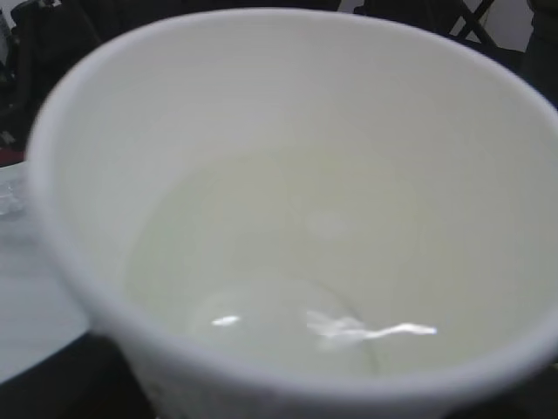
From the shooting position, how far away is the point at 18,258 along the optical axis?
269mm

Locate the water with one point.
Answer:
(287, 324)

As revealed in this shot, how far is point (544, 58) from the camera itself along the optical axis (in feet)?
1.14

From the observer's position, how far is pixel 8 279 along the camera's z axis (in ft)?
0.84

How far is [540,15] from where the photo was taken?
318 mm

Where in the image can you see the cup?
(287, 209)

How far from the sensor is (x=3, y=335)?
0.22 m

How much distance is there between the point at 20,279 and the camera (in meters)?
0.26

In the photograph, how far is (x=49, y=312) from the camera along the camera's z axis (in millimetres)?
239
